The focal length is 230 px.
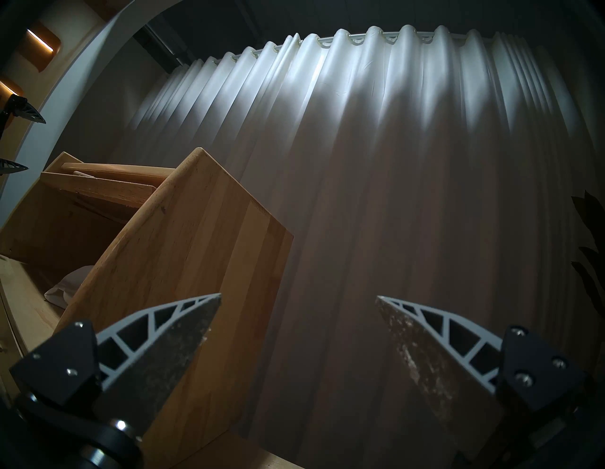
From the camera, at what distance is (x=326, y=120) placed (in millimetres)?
1292

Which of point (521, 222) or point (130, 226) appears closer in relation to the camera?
point (130, 226)

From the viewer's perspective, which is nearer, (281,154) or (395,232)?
(395,232)

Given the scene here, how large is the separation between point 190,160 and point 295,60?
1750 mm

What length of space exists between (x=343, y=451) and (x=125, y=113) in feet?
10.602

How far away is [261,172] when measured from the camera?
4.232 feet

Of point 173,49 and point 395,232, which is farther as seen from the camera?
point 173,49

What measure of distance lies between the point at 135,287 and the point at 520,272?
3.572ft

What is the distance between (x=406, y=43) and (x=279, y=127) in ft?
3.179

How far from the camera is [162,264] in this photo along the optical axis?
0.644ft

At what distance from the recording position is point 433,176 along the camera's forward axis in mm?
942

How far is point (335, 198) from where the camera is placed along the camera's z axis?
1.088 m

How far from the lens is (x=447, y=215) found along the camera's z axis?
866mm

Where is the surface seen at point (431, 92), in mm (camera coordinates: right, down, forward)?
(697, -738, 1085)

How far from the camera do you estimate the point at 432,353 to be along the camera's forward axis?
6.9 cm

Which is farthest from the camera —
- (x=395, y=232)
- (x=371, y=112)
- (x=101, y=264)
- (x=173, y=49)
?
(x=173, y=49)

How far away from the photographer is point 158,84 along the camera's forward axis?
2295mm

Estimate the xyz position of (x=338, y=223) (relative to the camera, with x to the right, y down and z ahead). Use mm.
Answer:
(178, -44, 1048)

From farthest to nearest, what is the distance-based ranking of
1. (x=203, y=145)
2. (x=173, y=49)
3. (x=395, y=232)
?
(x=173, y=49) > (x=203, y=145) > (x=395, y=232)

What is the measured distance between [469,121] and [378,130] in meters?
0.447

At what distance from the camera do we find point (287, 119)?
1383 mm

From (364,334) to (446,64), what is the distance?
1.447 m

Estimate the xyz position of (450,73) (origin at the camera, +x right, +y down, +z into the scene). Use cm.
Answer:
(81.6, -85.5, 105.2)
